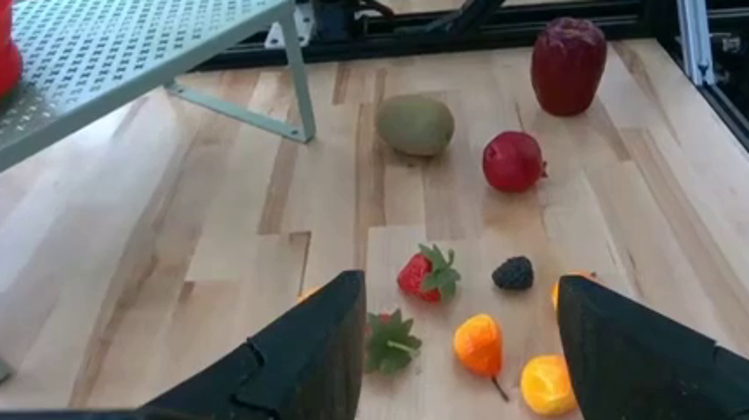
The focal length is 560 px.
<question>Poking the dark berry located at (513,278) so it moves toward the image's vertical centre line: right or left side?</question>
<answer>Right</answer>
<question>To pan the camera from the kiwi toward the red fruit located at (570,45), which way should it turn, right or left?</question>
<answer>Right</answer>
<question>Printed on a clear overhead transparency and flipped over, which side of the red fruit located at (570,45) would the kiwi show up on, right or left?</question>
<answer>Right</answer>
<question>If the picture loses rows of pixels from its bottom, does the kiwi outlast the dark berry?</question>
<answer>Yes</answer>
